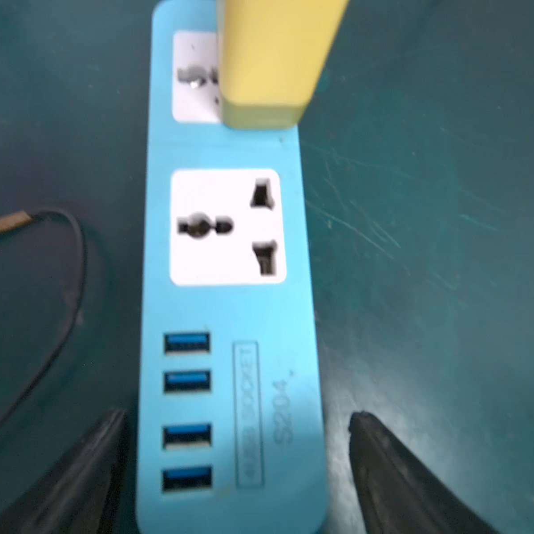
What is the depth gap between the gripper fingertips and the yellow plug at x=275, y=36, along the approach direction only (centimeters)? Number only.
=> 1.8
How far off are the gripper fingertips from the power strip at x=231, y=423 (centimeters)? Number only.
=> 2.2
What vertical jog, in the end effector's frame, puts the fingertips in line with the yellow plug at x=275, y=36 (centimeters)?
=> up by 10.0
